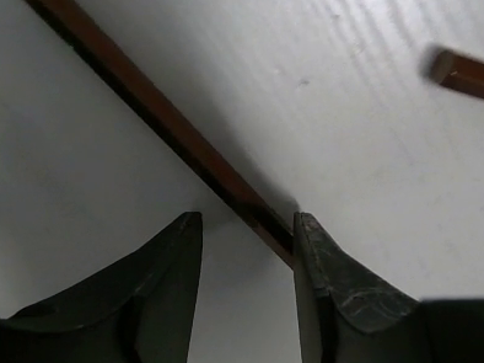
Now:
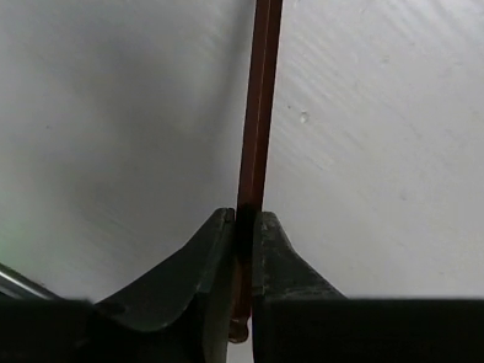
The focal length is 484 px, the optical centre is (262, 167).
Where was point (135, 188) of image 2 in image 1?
[41, 253]
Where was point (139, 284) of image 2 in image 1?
on the gripper
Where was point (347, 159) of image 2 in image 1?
hidden
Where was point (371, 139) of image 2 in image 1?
hidden
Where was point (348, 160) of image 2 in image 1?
hidden
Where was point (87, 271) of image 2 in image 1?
out of view
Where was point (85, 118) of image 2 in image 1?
out of view
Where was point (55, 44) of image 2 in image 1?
out of view
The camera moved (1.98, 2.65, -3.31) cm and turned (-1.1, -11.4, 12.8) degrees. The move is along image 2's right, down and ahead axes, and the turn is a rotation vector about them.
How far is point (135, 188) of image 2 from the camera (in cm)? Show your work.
Same point in image 1: (41, 253)
Lens distortion: small
With the camera's turn undone = (41, 253) rotated by (1.1, 11.4, -12.8) degrees = (170, 272)
Parallax in y = 272 - 188 = 84 px
Pixels from centre = 272 - 167 = 105 px
Depth = (focal length * move down - pixels from centre * move ahead) / parallax = (484 * 2.65 - 105 * (-3.31)) / 84 = (1282.6 - (-347.55)) / 84 = 1630.15 / 84 = 19.4 cm
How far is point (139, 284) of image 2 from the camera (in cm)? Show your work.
Same point in image 1: it moves with the camera, so can't triangulate
Depth ~ 8.8 cm
